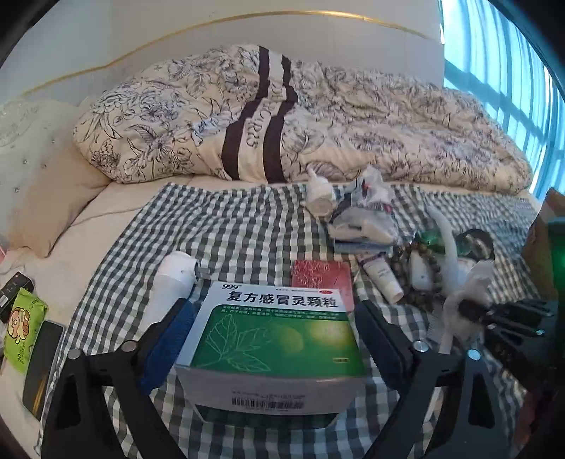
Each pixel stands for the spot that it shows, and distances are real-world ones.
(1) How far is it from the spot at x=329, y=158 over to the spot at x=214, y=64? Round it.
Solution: 0.53 metres
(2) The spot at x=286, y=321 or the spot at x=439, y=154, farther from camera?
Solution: The spot at x=439, y=154
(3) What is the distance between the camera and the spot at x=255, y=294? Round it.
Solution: 0.13 metres
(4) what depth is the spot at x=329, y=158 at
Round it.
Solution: 0.38 metres
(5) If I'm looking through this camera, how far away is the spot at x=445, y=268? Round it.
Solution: 0.18 metres
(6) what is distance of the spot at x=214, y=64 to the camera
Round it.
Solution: 0.51 metres
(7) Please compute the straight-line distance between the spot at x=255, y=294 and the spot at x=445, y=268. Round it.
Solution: 0.21 metres
